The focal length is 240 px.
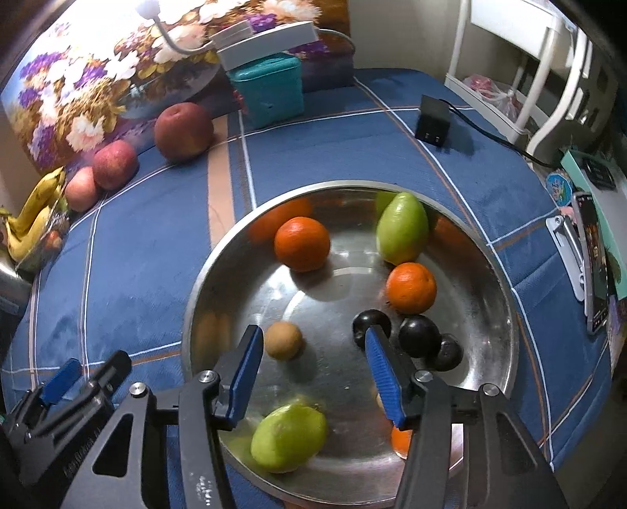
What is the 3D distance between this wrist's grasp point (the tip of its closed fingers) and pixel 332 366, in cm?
4.4

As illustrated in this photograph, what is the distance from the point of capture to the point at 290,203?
0.17 metres

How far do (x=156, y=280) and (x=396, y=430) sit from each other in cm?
22.9

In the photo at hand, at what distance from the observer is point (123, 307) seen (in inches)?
7.18

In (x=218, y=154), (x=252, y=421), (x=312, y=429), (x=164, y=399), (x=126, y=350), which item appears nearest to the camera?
(x=164, y=399)

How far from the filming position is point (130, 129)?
0.24m

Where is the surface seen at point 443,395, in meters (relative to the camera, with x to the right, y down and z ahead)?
(0.043, 0.041, 0.062)

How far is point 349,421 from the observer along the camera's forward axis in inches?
5.54

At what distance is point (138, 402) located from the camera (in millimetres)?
56

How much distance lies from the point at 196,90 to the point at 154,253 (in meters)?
0.24

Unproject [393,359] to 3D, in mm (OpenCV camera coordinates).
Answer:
(32, 36, 86)

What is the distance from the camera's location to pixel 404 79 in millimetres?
313

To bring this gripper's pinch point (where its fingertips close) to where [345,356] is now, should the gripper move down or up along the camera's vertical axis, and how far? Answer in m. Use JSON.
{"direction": "down", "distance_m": 0.025}

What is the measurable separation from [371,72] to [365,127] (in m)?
0.21

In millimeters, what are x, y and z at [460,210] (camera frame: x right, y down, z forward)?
(144, -57, 197)

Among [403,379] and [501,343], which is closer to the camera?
[403,379]

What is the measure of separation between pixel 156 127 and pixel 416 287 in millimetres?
317

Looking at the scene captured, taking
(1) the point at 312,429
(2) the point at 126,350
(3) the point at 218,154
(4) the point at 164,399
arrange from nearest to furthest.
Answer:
(4) the point at 164,399 → (1) the point at 312,429 → (2) the point at 126,350 → (3) the point at 218,154

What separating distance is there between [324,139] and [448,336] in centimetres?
23.0

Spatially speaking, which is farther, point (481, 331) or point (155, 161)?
point (155, 161)

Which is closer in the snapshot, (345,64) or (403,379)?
(403,379)

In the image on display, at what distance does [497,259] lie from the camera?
17.5 cm

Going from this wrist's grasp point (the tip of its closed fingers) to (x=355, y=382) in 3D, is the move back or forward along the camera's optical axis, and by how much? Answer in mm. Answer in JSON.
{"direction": "forward", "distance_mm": 22}

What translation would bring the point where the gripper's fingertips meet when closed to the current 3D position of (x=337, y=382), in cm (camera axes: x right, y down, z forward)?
(1.6, 4.2, 2.3)

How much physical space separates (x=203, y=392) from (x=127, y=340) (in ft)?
0.57

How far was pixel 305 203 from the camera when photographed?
0.18 m

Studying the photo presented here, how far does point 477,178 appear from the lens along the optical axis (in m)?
0.21
